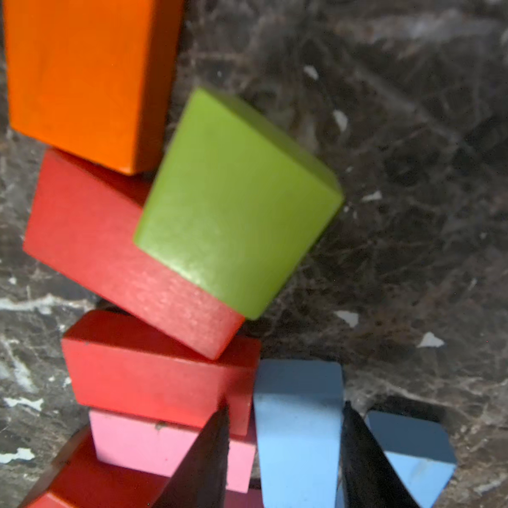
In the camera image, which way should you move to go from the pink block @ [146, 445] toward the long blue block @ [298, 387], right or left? right
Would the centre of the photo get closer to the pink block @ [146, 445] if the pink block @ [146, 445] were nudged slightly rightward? yes
